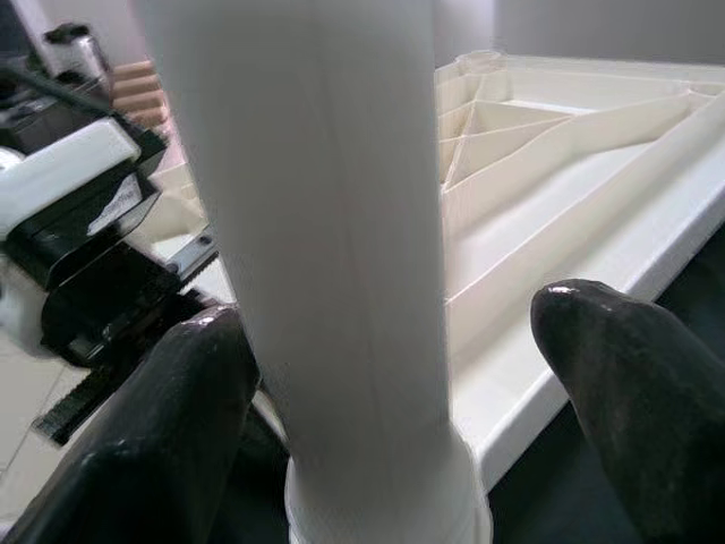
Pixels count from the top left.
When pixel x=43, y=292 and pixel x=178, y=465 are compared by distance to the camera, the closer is pixel x=178, y=465.
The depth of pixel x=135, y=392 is 6 centimetres.
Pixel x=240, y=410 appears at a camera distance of 8 centimetres.
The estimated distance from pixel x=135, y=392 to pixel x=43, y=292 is 10 centimetres.
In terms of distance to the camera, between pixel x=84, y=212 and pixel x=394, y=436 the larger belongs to pixel x=84, y=212.
